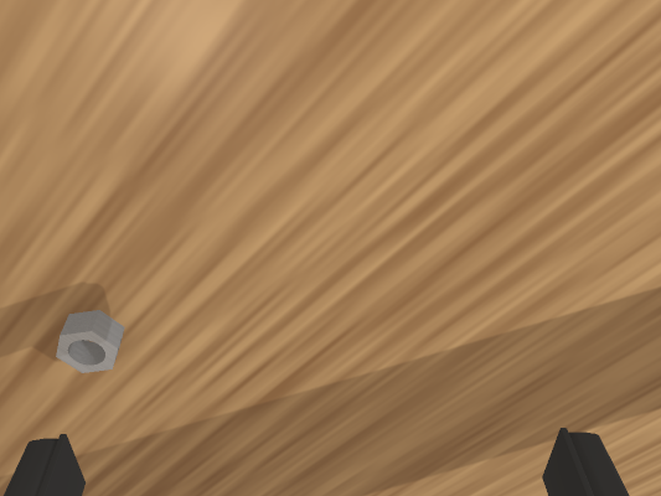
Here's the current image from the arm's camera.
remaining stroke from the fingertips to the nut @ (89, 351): 84 mm
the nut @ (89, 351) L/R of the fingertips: left
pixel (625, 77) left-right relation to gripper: right
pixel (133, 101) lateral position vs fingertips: 48 mm to the left
